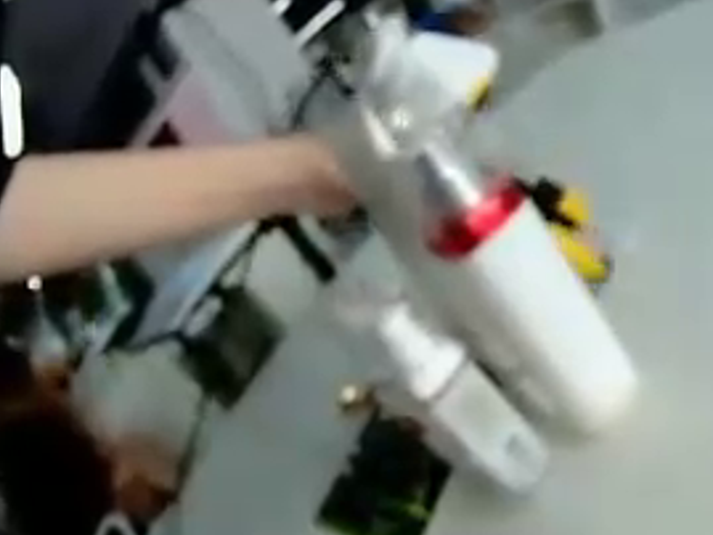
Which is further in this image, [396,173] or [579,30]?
[579,30]

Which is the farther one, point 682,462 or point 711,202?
point 711,202

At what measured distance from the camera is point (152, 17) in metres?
0.63

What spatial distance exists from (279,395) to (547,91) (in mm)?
647

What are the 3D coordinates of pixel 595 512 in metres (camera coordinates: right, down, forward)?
(0.096, 0.106, 0.209)

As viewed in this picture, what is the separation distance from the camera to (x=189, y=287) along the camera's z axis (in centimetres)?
77.6

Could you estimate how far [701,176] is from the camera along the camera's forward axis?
0.35m

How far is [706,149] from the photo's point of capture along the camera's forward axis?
0.38 metres

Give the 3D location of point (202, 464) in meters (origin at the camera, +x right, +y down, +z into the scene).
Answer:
(-0.195, 0.216, 0.621)

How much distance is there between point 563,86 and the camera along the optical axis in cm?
83.7

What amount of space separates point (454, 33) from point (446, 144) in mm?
3025

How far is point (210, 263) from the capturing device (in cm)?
79.5

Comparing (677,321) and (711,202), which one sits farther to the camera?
(711,202)

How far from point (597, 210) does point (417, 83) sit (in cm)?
21.6

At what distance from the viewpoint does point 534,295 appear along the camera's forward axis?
0.21 meters

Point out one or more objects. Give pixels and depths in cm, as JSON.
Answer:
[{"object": "large tube", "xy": [502, 292], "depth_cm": 21.2}, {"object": "smaller tube", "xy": [451, 398], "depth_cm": 22.1}]

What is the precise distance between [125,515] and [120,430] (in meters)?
0.26

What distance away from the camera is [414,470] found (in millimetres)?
318
